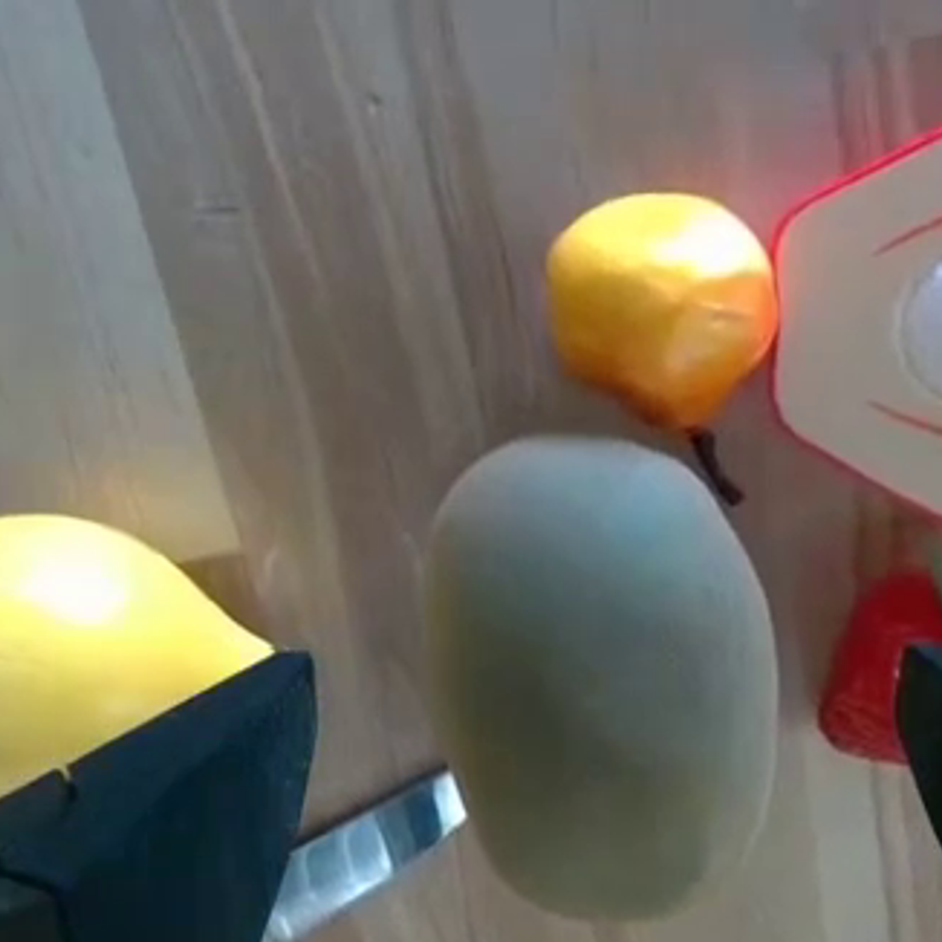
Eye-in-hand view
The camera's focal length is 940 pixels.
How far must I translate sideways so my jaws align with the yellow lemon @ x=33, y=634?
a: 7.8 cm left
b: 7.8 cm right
a
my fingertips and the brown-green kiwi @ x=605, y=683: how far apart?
0.3 cm.
